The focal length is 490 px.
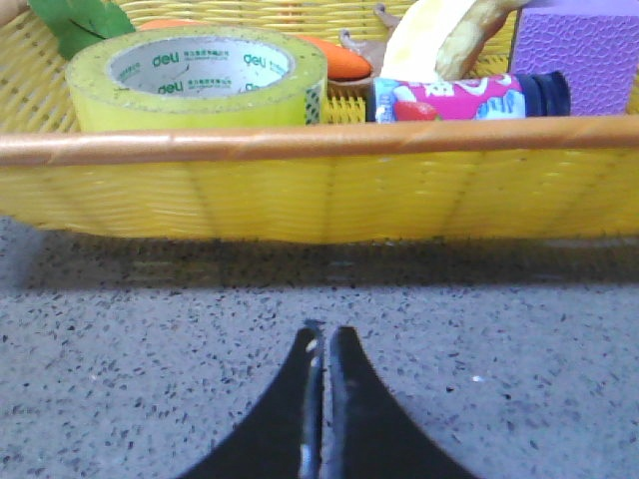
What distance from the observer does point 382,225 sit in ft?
0.603

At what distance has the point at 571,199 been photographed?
167 millimetres

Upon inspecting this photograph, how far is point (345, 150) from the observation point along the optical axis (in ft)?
0.451

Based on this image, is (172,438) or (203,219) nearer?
(172,438)

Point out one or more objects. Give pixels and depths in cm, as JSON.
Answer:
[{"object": "tape", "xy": [197, 79], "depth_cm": 26.0}, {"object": "yellow basket", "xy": [319, 191], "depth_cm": 15.9}, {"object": "pink-labelled bottle", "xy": [464, 98], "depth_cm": 20.2}]

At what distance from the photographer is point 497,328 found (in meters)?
0.174

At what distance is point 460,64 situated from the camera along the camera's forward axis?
27.4 cm

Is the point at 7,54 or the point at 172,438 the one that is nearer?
the point at 172,438

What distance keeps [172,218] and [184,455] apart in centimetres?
7.9

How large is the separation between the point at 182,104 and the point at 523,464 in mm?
161

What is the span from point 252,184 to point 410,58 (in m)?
0.161

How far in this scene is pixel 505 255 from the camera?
8.03 inches

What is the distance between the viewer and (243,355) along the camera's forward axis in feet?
0.536

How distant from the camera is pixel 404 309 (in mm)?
180

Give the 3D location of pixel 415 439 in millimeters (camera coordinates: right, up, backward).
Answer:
(13, -30, -71)

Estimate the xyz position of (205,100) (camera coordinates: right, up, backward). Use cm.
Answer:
(-4.4, 4.8, -18.4)

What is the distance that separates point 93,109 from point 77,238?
0.057m

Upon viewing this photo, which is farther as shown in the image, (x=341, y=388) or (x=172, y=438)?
(x=172, y=438)
